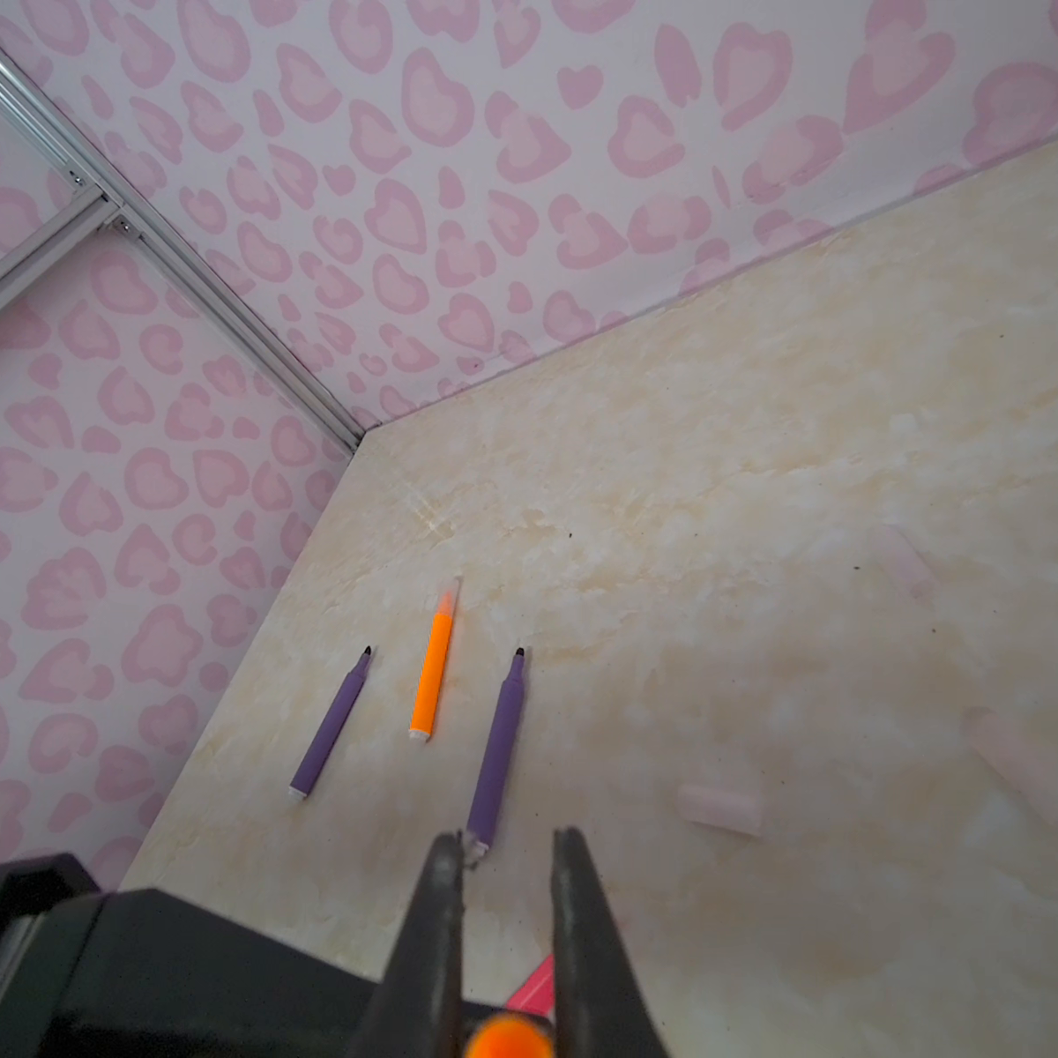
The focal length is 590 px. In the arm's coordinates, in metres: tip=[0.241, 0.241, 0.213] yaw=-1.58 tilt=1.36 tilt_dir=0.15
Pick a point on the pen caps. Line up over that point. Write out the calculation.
Pen caps: at (722, 805)
Going straight down, the gripper lands at: (493, 869)
Error right in the image ≈ -0.019 m (as if seen from straight overhead; perspective puts the point's pixel right of the landing spot)
Error up in the image ≈ 0.090 m
Image right, in the arm's axes = (cos(yaw), sin(yaw)) = (cos(-1.58), sin(-1.58)) = (-0.009, -1.000)
Image up, in the arm's axes = (-sin(yaw), cos(yaw)) = (1.000, -0.009)
Move = error right * image right + error up * image up = -0.019 * (-0.009, -1.000) + 0.090 * (1.000, -0.009) = (0.090, 0.018) m
Target = tip + move = (0.241, 0.241) + (0.090, 0.018) = (0.331, 0.259) m
Length of the move = sqrt(0.090^2 + 0.018^2) = 0.092 m
Lined up already (within 0.02 m)? 0.092 >= 0.02, so no
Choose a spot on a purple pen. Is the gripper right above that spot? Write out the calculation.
Purple pen: at (327, 724)
Going straight down, the gripper lands at: (493, 869)
Error right in the image ≈ -0.309 m
Error up in the image ≈ 0.227 m
Image right, in the arm's axes = (cos(yaw), sin(yaw)) = (cos(-1.58), sin(-1.58)) = (-0.009, -1.000)
Image up, in the arm's axes = (-sin(yaw), cos(yaw)) = (1.000, -0.009)
Move = error right * image right + error up * image up = -0.309 * (-0.009, -1.000) + 0.227 * (1.000, -0.009) = (0.230, 0.307) m
Target = tip + move = (0.241, 0.241) + (0.230, 0.307) = (0.471, 0.548) m
Length of the move = sqrt(0.230^2 + 0.307^2) = 0.384 m
Lined up (within 0.02 m)? 0.384 >= 0.02, so no
